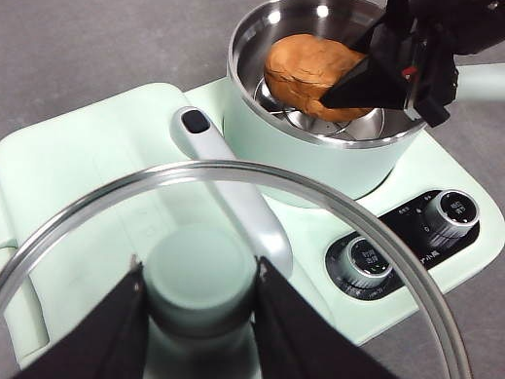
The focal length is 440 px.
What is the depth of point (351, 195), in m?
0.35
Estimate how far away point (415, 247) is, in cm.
33.6
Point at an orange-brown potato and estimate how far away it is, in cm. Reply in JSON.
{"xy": [305, 63], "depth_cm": 33.5}
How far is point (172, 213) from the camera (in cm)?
31.4
